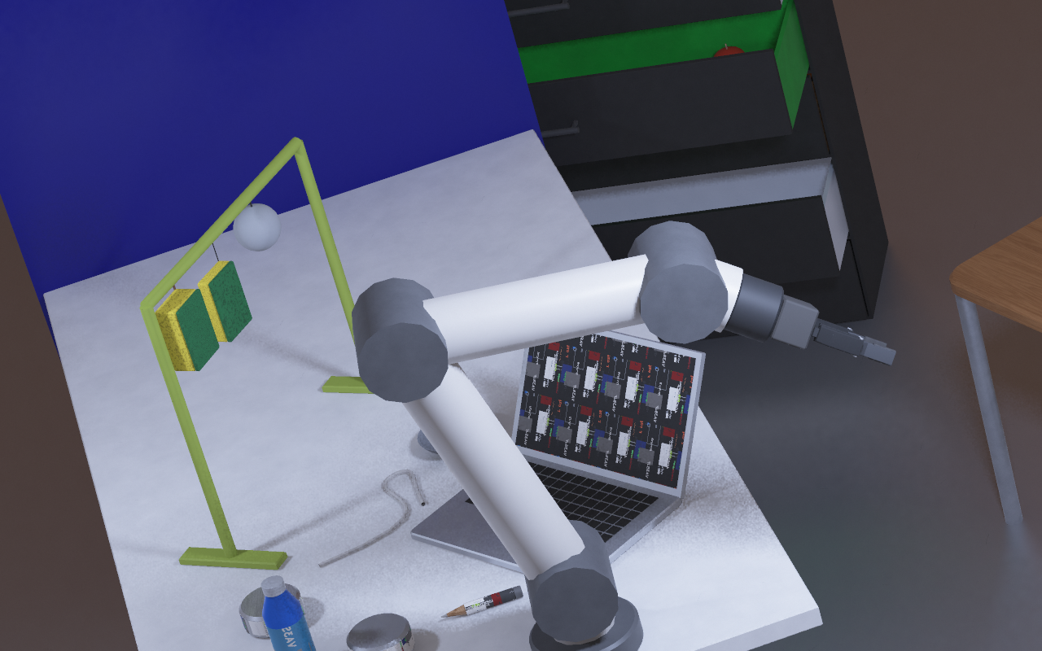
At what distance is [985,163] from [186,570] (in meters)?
2.368

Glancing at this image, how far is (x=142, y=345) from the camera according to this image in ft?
19.000

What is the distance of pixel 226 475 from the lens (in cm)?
537.6

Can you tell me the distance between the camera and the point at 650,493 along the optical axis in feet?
16.485

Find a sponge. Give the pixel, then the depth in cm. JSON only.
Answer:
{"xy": [187, 329], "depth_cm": 498.5}

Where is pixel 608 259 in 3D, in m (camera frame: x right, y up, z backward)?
(0.132, 0.099, -5.650)

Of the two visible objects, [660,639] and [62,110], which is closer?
[660,639]

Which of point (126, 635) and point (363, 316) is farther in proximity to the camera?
point (126, 635)

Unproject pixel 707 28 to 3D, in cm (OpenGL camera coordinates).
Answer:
(32.0, 51.2, -643.8)

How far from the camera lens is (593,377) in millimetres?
5108

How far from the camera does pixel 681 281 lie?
4522 mm

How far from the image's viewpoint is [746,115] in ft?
20.341

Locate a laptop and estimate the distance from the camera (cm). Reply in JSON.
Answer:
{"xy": [593, 440], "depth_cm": 510.6}

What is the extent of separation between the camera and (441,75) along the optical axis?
6.026 meters

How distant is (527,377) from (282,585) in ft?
1.826

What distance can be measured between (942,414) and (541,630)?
1.777m

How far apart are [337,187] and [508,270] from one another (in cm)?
48.2

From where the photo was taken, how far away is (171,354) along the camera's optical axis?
5.014 m
